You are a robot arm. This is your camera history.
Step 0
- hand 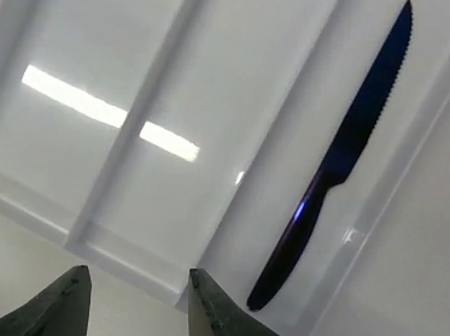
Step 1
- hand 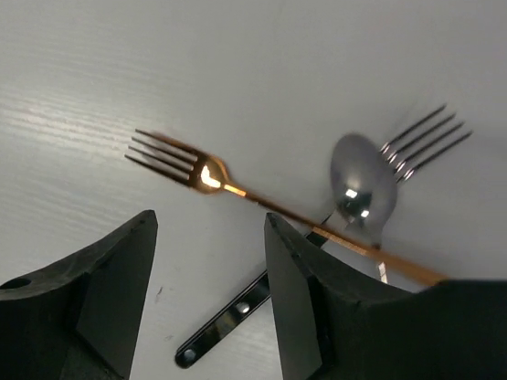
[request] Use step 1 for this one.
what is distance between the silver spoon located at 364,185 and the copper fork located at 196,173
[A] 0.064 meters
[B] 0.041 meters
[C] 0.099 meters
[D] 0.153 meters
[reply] C
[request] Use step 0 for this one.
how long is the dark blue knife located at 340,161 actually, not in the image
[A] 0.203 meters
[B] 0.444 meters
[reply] A
